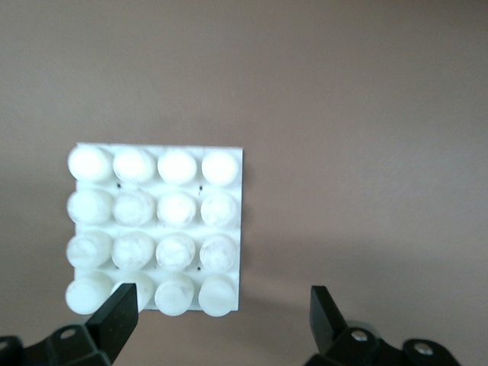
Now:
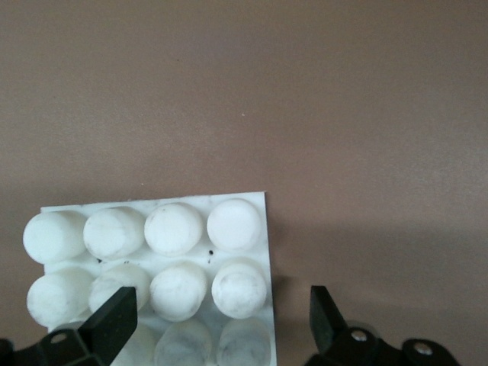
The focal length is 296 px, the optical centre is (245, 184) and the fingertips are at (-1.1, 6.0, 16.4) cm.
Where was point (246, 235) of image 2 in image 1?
[227, 176]
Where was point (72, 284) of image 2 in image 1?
[101, 197]
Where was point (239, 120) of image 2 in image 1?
[231, 97]
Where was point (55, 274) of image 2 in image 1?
[89, 190]
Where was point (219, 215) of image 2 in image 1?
[210, 161]
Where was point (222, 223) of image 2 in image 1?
[211, 165]
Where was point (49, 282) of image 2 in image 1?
[85, 194]
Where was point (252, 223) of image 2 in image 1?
[232, 169]
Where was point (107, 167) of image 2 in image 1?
[130, 120]
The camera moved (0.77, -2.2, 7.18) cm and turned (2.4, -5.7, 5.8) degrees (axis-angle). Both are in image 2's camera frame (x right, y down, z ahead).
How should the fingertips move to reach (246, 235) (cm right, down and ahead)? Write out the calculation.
Same point in image 1: (227, 176)
Lens distortion: small
Without the rotation = (227, 176) rotated by (-2.4, 5.7, -5.8) degrees = (256, 189)
Disparity in y = 189 - 235 = -46 px
Pixels from centre = 189 - 184 = 5 px
Depth = (focal length * move down - pixels from centre * move ahead) / disparity = (296 * (-2.2) - 5 * 7.18) / (-46) = (-651.2 - 35.9) / (-46) = -687.1 / (-46) = 14.9 cm
Right of the camera = (x - centre x) * depth / focal length = (246 - 245) * 14.9 / 296 = 0.1 cm
Down from the camera = (y - centre y) * depth / focal length = (235 - 184) * 14.9 / 296 = 2.6 cm
From the fingertips = (right, down, depth) - fingertips = (0.1, 2.6, 14.9) - (-1.1, 6.0, 16.4) = (1.2, -3.4, -1.5) cm
Between the fingers? no
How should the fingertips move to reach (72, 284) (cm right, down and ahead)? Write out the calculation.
Same point in image 1: (101, 197)
Lens distortion: small
Without the rotation = (101, 197) rotated by (-2.4, 5.7, -5.8) degrees = (138, 221)
Disparity in x = 138 - 72 = 66 px
Pixels from centre = 138 - 245 = -107 px
Depth = (focal length * move right - pixels from centre * move ahead) / disparity = (296 * 0.77 - (-107) * 7.18) / 66 = (227.92 - (-768.26)) / 66 = 996.18 / 66 = 15.1 cm
Right of the camera ~ -9.0 cm
Down from the camera ~ 5.2 cm
From the fingertips = (right, down, depth) - fingertips = (-9.0, 5.2, 15.1) - (-1.1, 6.0, 16.4) = (-7.9, -0.8, -1.3) cm
Between the fingers? no
